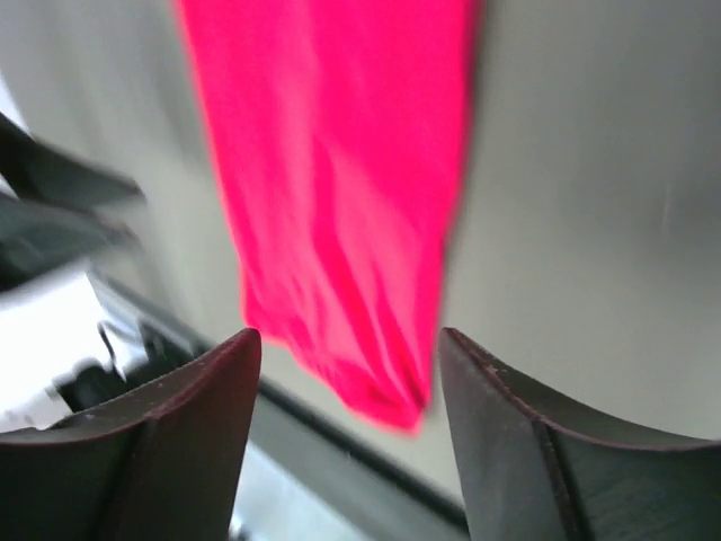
**fingertips to the shirt at <338, 169> under 5 cm?
a. Yes b. No**
b.

